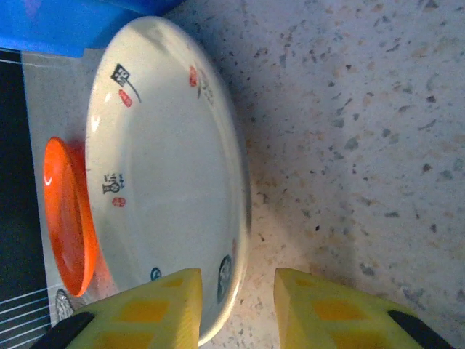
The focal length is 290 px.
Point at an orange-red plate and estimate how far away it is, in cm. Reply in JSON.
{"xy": [69, 218], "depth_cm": 29.2}
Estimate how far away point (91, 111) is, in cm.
17.5
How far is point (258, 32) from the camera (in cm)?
9.8
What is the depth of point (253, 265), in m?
0.110
